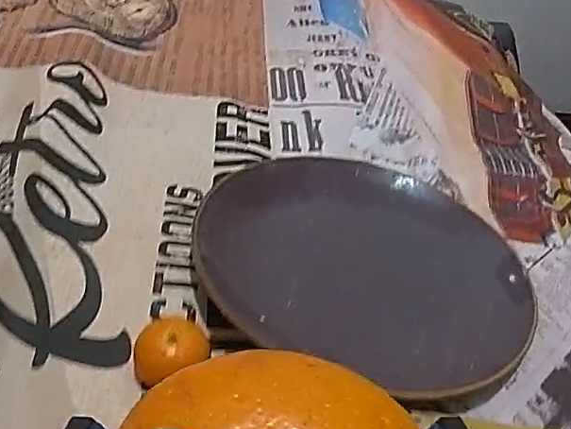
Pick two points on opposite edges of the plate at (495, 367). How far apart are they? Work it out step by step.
True span: about 19.3 cm
Edges: (199, 208), (530, 340)
Span in pixels = sqrt((530 - 199)^2 + (340 - 208)^2) = 356 px
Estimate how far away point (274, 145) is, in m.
0.424
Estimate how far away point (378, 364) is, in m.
0.275
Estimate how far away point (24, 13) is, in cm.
45.9
